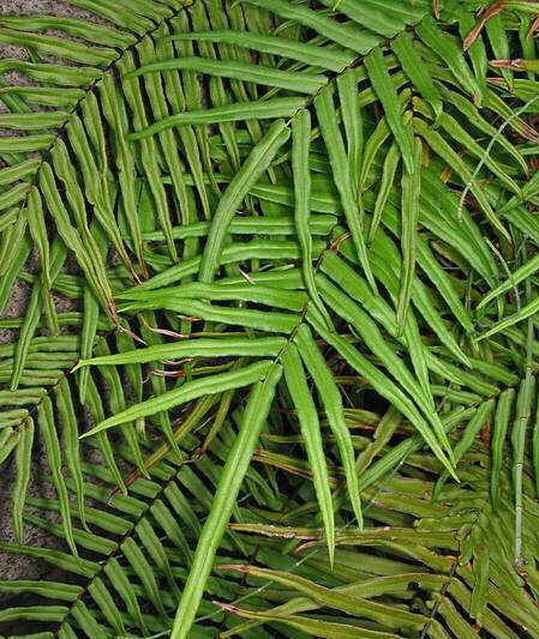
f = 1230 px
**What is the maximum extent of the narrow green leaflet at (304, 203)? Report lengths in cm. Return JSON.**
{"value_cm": 9.0}

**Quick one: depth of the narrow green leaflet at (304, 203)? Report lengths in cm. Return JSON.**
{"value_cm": 51.9}

